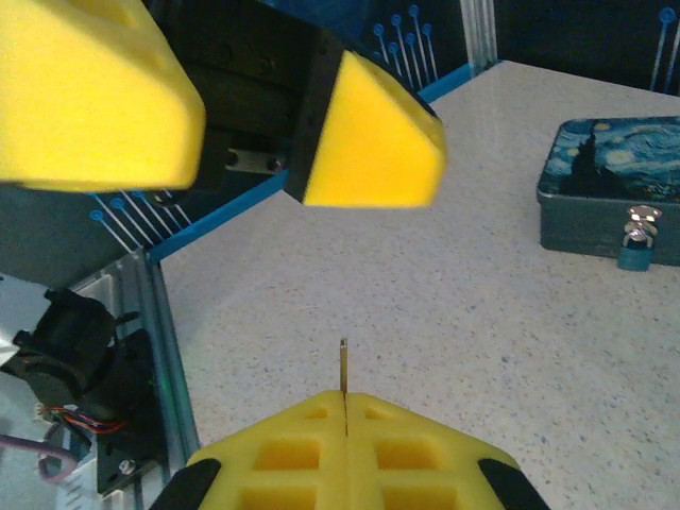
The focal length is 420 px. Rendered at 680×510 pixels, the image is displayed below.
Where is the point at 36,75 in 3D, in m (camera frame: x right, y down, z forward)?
(-0.047, -0.028, 0.064)

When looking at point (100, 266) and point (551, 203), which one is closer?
point (551, 203)

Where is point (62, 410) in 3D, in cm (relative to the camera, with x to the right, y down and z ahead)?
(-29.2, 15.8, 43.0)

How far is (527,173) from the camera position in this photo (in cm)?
52.1

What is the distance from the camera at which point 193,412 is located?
432 mm

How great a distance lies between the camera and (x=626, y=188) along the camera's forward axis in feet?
1.158

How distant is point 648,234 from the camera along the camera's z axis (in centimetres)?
35.5

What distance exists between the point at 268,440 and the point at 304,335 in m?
0.391

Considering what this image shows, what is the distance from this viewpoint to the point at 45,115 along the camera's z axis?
6.6cm

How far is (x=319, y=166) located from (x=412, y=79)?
2.371 ft

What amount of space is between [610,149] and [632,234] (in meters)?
0.089

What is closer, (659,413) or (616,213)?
(659,413)

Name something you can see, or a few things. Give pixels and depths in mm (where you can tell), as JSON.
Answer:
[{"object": "box", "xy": [606, 175], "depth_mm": 371}, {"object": "key", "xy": [342, 367]}, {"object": "padlock", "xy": [636, 254], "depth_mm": 367}]

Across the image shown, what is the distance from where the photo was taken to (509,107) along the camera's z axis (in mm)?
641

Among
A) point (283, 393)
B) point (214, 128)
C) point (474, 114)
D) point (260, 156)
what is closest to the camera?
point (214, 128)

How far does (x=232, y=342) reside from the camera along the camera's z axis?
0.485m

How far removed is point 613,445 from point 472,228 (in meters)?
0.260

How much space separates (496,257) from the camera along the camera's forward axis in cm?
44.5
